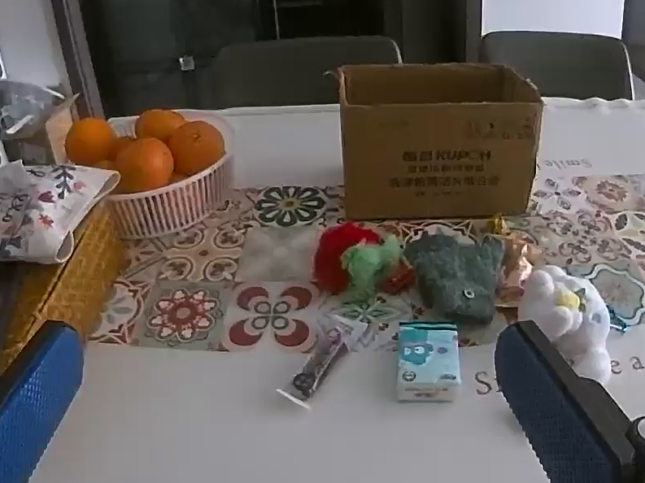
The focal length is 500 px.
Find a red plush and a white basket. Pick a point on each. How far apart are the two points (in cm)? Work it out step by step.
Red plush: at (328, 270), depth ≈ 48.7 cm
White basket: at (161, 211), depth ≈ 59.2 cm
Gap in the image plane ≈ 19.9 cm
Depth gap = 59.2 − 48.7 = 10.5 cm
Total distance = √(gap in the image plane² + depth gap²) = √(19.9² + 10.5²) = 22.5 cm
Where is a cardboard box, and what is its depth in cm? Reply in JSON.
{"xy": [432, 138], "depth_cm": 53.6}
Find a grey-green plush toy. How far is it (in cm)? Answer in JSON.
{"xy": [455, 274], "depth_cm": 44.5}
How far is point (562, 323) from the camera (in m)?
0.359
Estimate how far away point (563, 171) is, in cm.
65.7
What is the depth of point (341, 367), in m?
0.424
